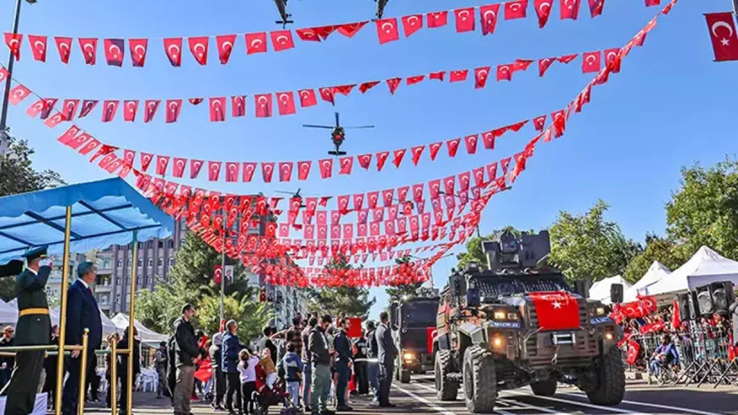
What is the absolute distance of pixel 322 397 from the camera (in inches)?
444

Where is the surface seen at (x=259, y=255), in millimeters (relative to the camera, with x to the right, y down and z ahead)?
(-5179, 2255, 29250)

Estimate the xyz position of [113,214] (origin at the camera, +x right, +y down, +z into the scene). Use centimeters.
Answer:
(-337, 9, 812)

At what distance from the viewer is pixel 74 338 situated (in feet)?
24.5

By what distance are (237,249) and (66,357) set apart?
71.4 feet

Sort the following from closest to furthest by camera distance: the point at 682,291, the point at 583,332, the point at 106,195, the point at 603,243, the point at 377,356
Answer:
the point at 106,195, the point at 583,332, the point at 377,356, the point at 682,291, the point at 603,243

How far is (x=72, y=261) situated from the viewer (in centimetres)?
7088

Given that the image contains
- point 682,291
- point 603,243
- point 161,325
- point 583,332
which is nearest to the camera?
point 583,332

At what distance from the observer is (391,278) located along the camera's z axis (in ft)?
115

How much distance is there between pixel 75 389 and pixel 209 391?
10.9 metres

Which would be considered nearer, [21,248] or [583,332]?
[21,248]

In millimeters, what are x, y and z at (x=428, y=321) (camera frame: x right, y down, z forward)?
(2107, 4080, 22000)

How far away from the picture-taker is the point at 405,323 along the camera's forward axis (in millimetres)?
21875

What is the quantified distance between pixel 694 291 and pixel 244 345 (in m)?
10.9

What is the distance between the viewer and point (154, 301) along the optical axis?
63625 millimetres

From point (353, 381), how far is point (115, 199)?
1143 centimetres

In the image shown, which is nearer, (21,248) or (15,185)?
(21,248)

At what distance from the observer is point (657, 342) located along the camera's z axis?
19.8 m

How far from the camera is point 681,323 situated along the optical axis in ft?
56.0

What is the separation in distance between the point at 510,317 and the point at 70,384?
6.92 meters

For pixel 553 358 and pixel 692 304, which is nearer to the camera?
pixel 553 358

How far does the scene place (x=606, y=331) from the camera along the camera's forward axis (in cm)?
1088

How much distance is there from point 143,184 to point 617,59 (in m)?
12.4
